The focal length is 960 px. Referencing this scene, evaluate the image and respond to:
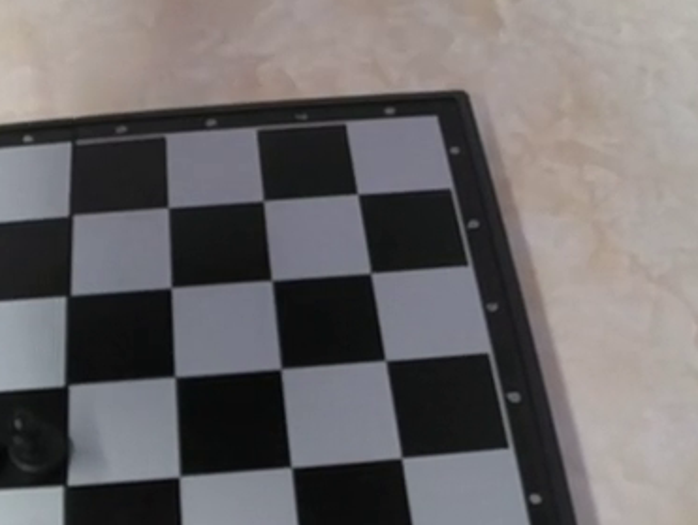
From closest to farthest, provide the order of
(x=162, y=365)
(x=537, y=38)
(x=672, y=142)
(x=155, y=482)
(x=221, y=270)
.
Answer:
(x=155, y=482), (x=162, y=365), (x=221, y=270), (x=672, y=142), (x=537, y=38)

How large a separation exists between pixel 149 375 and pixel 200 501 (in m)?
0.04

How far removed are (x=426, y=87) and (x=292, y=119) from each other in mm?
64

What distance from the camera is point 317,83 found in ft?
1.22

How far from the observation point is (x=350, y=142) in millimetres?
334

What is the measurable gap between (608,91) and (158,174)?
0.18 metres

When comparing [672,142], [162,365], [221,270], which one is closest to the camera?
[162,365]

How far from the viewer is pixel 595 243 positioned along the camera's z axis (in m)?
0.34

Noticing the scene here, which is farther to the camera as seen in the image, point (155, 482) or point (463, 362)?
point (463, 362)

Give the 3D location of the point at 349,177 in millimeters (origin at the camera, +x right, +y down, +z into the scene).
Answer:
(0, -29, 325)

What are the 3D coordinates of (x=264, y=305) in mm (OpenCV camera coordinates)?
(-26, 13, 294)

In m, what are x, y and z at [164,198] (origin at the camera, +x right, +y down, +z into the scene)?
(-0.061, -0.021, 0.315)

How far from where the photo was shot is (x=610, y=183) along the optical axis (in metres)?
0.35

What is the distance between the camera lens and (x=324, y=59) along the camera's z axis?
1.240ft

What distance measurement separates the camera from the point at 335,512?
10.18 inches

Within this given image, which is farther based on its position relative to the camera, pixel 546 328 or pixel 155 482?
pixel 546 328

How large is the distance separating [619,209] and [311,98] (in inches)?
4.67

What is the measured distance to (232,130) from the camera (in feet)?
1.09

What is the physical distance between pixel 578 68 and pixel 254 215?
6.15 inches

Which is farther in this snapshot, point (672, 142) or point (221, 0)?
point (221, 0)

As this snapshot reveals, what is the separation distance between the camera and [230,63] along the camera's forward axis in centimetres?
37.4

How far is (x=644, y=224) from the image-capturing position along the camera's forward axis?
1.122 feet

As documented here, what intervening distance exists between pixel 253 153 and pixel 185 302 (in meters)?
0.06
